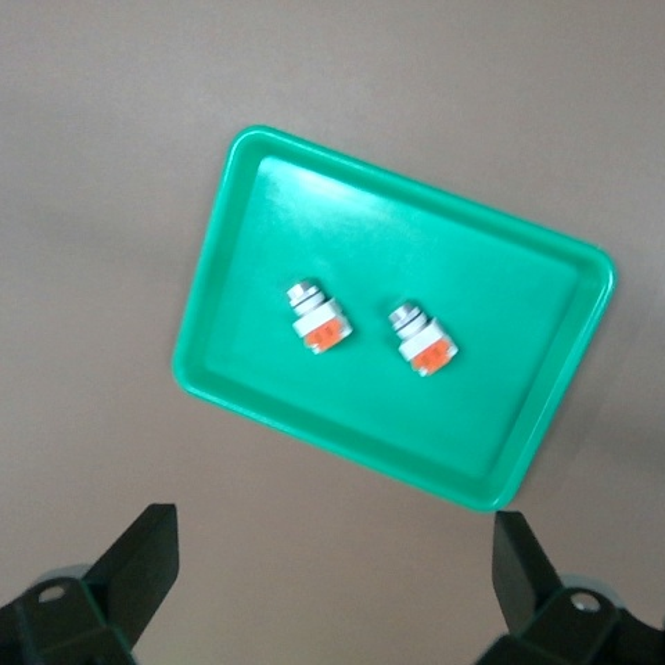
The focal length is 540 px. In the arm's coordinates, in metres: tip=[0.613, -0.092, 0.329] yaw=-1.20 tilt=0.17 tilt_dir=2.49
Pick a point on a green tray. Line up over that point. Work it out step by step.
Green tray: pixel (514, 290)
Where the gripper would land: (408, 349)
Error right in the picture ≈ 0.090 m
Error up in the picture ≈ 0.047 m
Picture right, in the arm's axes = (cos(yaw), sin(yaw)) = (cos(-1.20), sin(-1.20)) = (0.362, -0.932)
Picture up, in the arm's axes = (-sin(yaw), cos(yaw)) = (0.932, 0.362)
Move = error right * picture right + error up * picture up = 0.090 * (0.362, -0.932) + 0.047 * (0.932, 0.362) = (0.076, -0.067) m
Target = tip + move = (0.613, -0.092) + (0.076, -0.067) = (0.689, -0.159) m
Length of the move = sqrt(0.076^2 + (-0.067)^2) = 0.101 m
Lined up before moving (within 0.02 m)? 0.101 >= 0.02, so no
